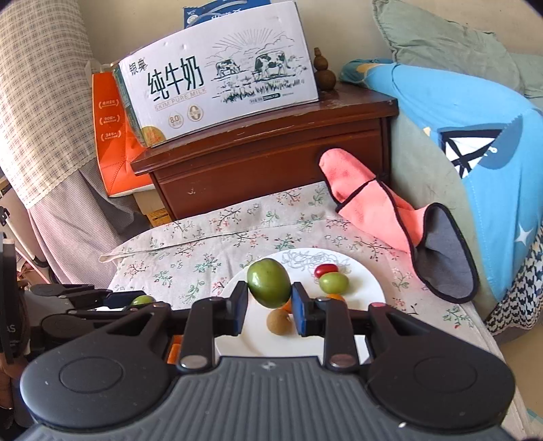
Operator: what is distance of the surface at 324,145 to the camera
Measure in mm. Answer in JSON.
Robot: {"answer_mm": 431}
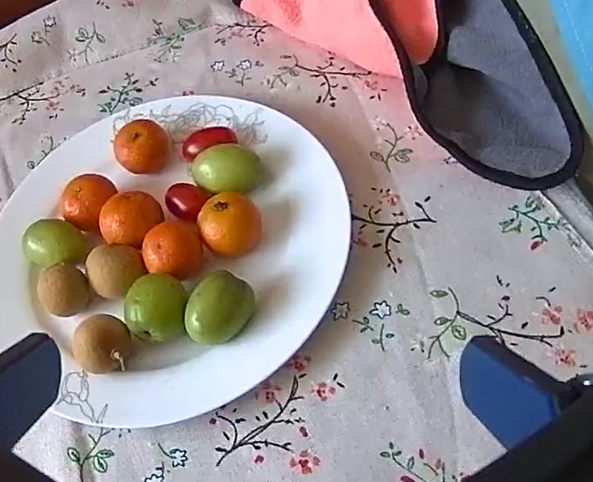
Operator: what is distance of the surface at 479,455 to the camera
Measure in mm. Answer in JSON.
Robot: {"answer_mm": 248}
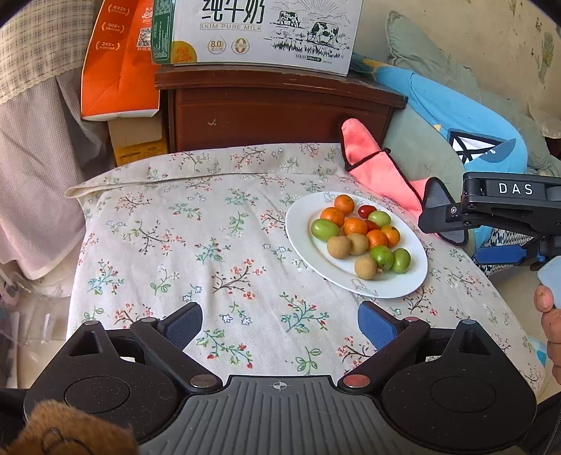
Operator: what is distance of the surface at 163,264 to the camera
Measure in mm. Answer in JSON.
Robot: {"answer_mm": 283}
